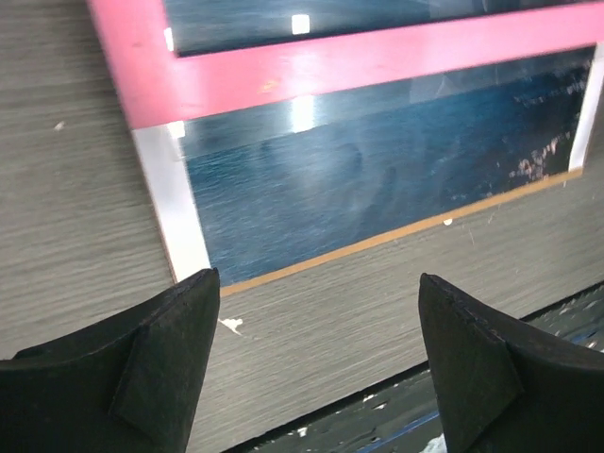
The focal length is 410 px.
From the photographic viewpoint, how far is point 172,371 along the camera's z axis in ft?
0.347

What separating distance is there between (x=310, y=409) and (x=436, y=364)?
0.190m

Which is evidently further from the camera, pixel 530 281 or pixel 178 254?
pixel 530 281

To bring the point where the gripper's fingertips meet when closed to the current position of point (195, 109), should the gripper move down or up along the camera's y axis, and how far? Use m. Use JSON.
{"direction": "up", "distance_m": 0.060}

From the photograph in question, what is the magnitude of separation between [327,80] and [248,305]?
0.128m

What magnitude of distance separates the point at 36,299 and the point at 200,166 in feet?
0.298

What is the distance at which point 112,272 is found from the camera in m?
0.189

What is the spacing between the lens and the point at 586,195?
12.78 inches

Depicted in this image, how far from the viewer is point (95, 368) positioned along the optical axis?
0.234 feet

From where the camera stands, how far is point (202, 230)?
0.196 meters

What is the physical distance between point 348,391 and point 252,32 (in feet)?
0.804

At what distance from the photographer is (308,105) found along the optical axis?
192 millimetres

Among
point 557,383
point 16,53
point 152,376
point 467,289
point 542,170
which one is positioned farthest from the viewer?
point 467,289

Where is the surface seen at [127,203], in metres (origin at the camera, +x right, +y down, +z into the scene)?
(-0.075, -0.010, 0.180)

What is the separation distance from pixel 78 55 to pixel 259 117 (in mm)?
72

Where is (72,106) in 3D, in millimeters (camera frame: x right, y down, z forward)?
(-86, -45, 157)

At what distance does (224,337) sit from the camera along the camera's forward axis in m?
0.231

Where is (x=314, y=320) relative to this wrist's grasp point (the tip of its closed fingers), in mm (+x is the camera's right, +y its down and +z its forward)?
(2, 40, 105)

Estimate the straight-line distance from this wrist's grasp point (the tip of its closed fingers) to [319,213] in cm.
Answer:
7.6

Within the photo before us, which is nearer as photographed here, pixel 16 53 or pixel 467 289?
pixel 16 53

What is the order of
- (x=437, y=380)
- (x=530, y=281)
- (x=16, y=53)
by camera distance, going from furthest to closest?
(x=530, y=281), (x=16, y=53), (x=437, y=380)

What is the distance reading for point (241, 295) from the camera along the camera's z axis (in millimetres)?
224

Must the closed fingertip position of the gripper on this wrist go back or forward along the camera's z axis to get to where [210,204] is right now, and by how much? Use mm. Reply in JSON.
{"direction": "forward", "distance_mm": 44}

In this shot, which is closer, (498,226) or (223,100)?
(223,100)

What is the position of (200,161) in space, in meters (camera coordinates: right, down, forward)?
(-0.045, -0.029, 0.183)

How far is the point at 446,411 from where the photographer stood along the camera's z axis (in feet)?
0.364

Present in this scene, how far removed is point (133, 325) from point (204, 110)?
0.277 feet
